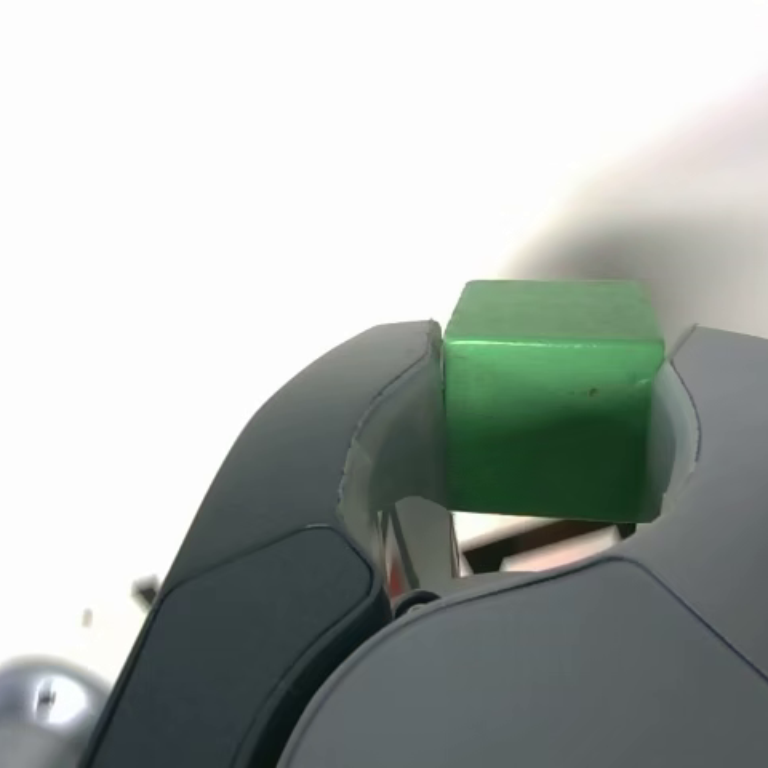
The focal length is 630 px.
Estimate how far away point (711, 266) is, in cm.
25.3
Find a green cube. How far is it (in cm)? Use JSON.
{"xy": [551, 364], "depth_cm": 10.7}
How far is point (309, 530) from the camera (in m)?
0.07
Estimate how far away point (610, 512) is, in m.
0.12
